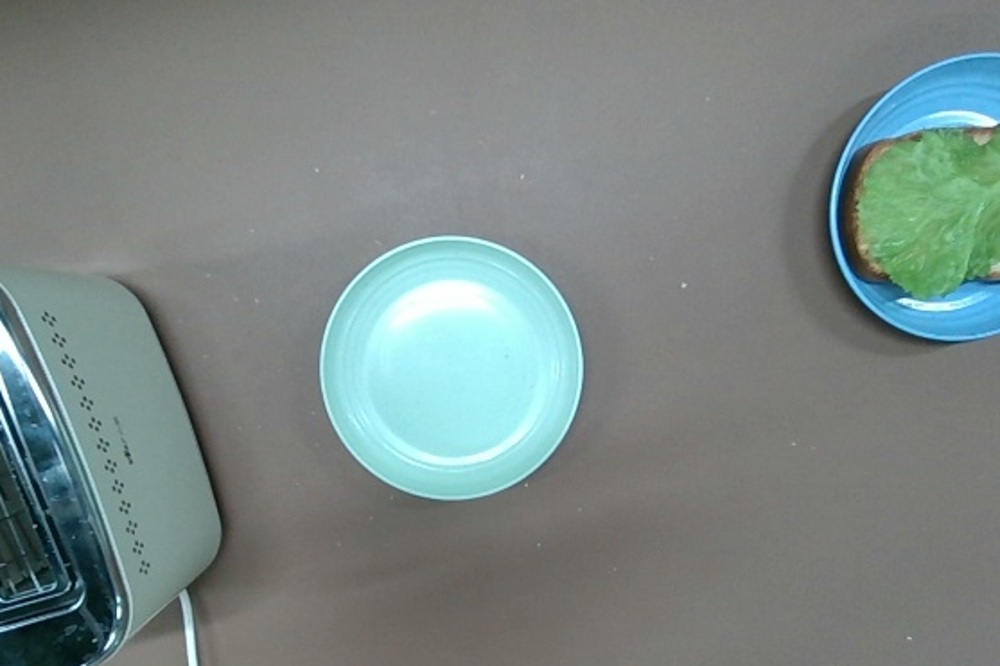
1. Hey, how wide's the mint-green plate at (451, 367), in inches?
approximately 7.9 inches
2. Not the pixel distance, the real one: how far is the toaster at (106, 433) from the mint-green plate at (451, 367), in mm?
approximately 248 millimetres
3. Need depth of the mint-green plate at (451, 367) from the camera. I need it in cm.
approximately 54.3 centimetres
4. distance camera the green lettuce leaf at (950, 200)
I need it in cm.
approximately 47.2 centimetres
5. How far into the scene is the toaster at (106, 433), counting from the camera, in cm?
approximately 42.3 centimetres
